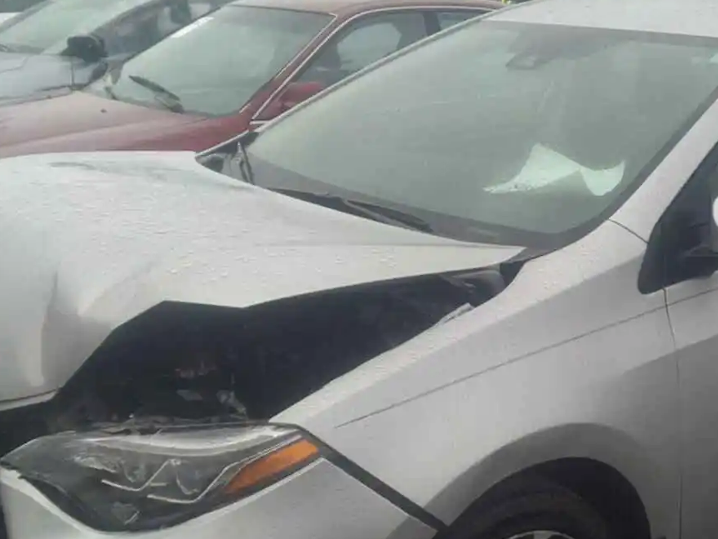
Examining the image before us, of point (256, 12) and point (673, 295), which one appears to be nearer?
point (673, 295)

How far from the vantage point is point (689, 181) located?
99.7 inches

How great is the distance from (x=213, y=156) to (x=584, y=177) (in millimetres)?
1277

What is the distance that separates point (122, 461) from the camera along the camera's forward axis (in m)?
2.05

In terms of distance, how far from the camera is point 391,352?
215 cm

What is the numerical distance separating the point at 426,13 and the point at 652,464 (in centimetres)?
439

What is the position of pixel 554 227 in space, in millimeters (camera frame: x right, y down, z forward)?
(438, -96, 2548)

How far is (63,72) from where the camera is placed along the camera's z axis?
704 cm

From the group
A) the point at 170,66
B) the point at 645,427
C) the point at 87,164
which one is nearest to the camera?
the point at 645,427

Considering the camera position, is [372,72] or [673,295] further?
[372,72]

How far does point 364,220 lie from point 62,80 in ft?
15.3

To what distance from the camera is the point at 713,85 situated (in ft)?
9.02

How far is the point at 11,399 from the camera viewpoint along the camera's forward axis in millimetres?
2287

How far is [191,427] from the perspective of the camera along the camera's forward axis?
210cm

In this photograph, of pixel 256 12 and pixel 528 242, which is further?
pixel 256 12

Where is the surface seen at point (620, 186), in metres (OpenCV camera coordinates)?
(0.59, -0.19, 2.57)

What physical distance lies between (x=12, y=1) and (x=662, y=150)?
8555mm

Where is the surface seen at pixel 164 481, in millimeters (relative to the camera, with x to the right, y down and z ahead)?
(-333, 366, 2003)

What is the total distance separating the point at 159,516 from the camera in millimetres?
1959

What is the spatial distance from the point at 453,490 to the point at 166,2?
6.27 metres

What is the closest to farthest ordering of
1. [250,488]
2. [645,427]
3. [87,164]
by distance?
1. [250,488]
2. [645,427]
3. [87,164]

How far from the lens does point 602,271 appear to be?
2361 millimetres

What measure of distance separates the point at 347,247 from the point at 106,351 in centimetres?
52
